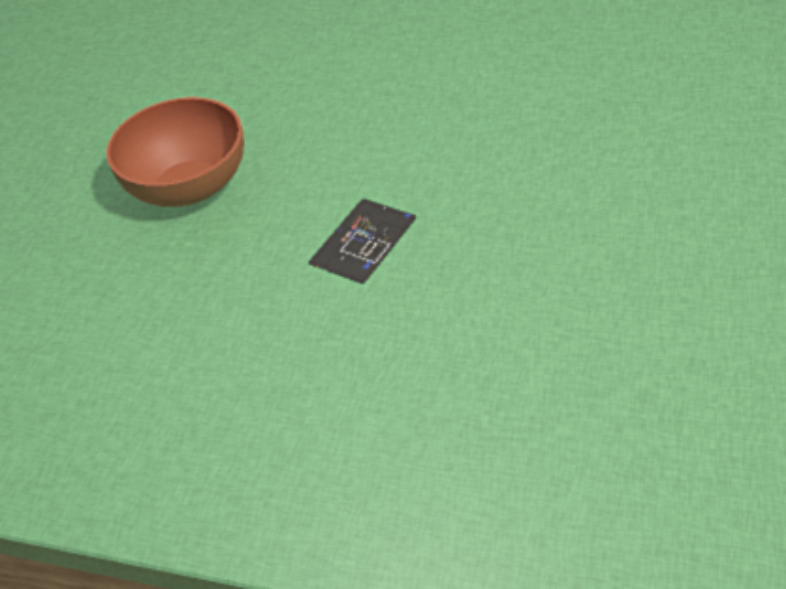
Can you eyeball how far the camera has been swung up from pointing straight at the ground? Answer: ~43°.
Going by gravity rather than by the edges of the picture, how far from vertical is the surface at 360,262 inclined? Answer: ~90°.
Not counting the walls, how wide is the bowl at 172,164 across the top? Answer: ~11.2cm.
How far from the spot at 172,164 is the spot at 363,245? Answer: ~21.2cm.
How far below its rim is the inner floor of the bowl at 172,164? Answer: ~4.6cm.
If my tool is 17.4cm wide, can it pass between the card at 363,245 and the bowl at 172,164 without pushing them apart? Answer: No.
